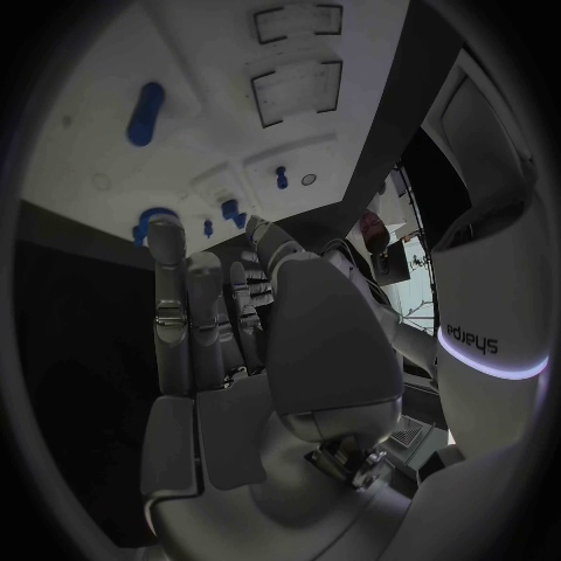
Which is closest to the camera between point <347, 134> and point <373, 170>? Point <347, 134> is the nearer one.
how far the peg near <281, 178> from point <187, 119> Best guess: 11.3 cm.
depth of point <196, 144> 11.8 cm.
